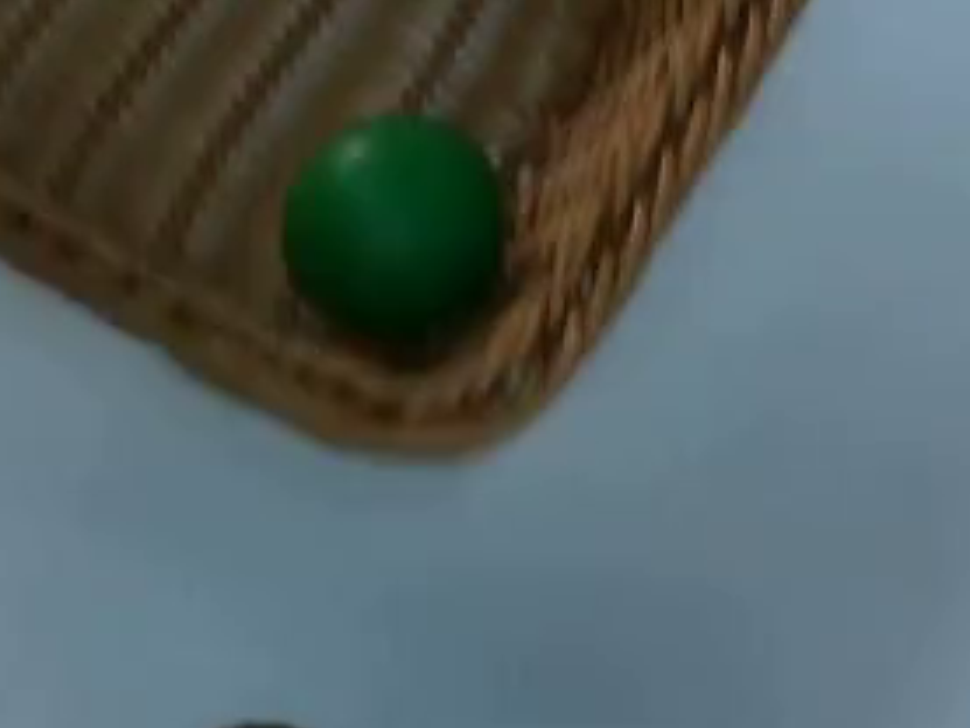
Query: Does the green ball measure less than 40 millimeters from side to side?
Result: no
